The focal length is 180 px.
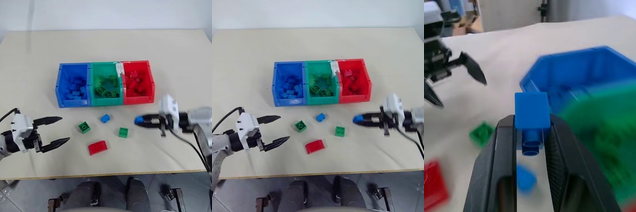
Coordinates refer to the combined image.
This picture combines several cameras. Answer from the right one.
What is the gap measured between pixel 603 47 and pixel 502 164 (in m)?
0.338

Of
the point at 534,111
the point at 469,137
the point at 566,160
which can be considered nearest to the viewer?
the point at 566,160

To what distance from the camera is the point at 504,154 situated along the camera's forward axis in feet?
0.208

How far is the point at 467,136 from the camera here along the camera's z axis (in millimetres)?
278

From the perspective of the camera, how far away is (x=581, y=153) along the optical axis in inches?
2.56

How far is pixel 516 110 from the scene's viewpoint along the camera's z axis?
86 millimetres

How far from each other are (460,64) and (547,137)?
268 millimetres

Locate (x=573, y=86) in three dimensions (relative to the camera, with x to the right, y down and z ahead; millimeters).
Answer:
(84, -39, 348)

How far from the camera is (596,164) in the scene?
0.062 meters

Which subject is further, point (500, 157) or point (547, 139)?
point (547, 139)

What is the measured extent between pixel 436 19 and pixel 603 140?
27.3 centimetres

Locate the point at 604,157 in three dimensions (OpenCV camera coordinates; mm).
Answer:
(91, 62, 216)

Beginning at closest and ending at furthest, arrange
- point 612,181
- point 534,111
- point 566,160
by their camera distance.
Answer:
point 566,160
point 534,111
point 612,181

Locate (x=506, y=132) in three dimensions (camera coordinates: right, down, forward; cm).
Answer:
(-1.0, 1.1, 7.5)

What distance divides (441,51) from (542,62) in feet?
0.537

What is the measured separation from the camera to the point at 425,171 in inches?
8.21

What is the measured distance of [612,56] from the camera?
0.326 metres

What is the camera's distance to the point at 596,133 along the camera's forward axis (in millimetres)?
241

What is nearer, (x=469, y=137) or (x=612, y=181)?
(x=612, y=181)

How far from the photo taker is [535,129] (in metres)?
0.082

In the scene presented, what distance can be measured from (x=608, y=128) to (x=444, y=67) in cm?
26.9

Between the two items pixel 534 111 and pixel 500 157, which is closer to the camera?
pixel 500 157

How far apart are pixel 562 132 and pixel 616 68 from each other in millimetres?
298
